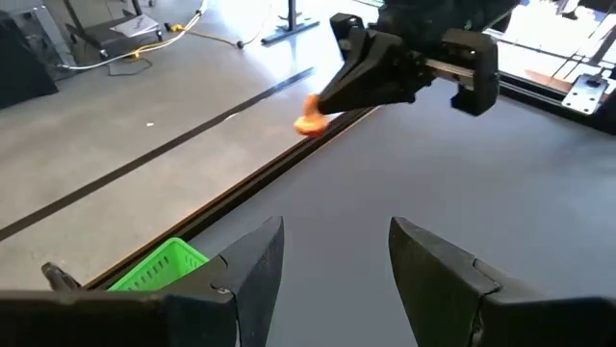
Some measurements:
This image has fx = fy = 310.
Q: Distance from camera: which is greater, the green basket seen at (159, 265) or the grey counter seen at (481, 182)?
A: the grey counter
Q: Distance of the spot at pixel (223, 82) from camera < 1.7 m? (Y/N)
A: N
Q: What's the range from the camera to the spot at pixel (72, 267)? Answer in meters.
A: 1.27 m
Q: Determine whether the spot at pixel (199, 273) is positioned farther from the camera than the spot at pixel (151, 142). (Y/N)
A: N
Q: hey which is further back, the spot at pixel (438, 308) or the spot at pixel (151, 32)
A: the spot at pixel (151, 32)
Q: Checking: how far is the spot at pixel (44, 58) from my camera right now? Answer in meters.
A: 2.38 m
